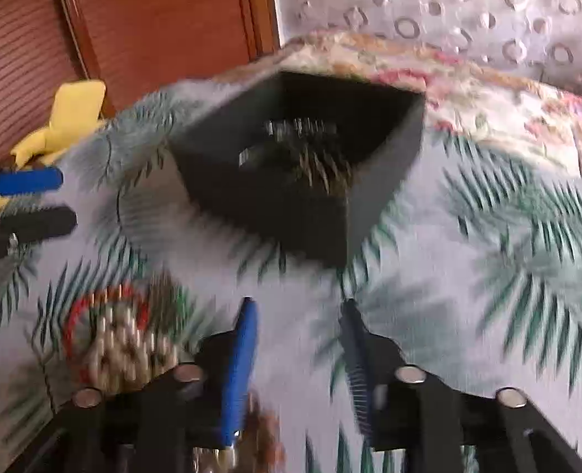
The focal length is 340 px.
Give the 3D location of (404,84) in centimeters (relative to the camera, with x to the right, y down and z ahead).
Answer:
(36.3, -48.4, 97.0)

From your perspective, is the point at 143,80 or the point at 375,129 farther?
the point at 143,80

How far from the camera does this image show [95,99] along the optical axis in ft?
1.870

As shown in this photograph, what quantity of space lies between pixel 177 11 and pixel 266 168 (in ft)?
3.271

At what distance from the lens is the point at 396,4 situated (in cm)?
158.3

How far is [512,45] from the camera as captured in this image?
1.368 meters

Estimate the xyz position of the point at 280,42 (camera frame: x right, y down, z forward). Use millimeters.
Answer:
(-82, -1389, 2167)

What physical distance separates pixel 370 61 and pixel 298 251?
45.93 inches

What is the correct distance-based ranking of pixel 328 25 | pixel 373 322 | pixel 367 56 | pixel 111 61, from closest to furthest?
pixel 373 322 < pixel 111 61 < pixel 367 56 < pixel 328 25

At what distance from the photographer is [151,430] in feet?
0.205

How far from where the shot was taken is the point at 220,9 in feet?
3.386

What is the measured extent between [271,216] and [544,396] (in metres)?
0.177

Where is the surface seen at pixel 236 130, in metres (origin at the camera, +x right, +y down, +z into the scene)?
(-0.041, -0.080, 0.248)

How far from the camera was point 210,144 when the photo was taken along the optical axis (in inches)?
9.05

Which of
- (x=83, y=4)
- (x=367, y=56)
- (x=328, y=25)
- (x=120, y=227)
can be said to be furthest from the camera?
(x=328, y=25)

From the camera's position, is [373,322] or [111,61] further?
[111,61]

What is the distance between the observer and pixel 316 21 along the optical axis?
191.9 centimetres

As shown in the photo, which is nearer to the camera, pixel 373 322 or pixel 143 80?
pixel 373 322

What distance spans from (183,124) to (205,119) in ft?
0.454

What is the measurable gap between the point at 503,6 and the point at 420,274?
6.412ft

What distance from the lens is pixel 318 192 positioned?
0.502ft

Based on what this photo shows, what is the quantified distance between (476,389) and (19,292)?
318mm

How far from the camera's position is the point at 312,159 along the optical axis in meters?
0.245
